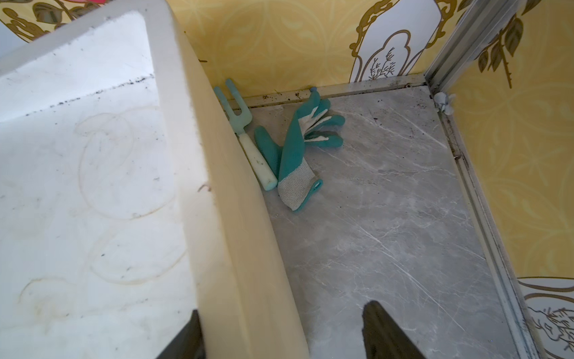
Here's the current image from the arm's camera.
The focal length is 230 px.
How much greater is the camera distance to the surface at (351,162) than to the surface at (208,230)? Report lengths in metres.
Approx. 0.308 meters
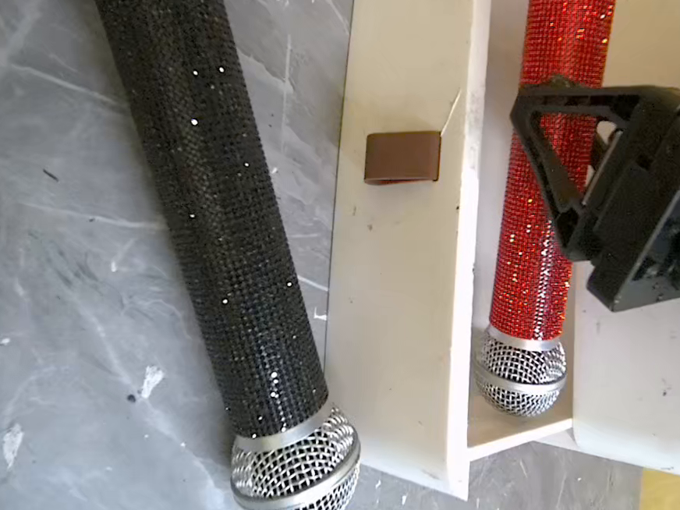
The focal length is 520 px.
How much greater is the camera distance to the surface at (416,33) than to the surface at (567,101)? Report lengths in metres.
Approx. 0.051 meters
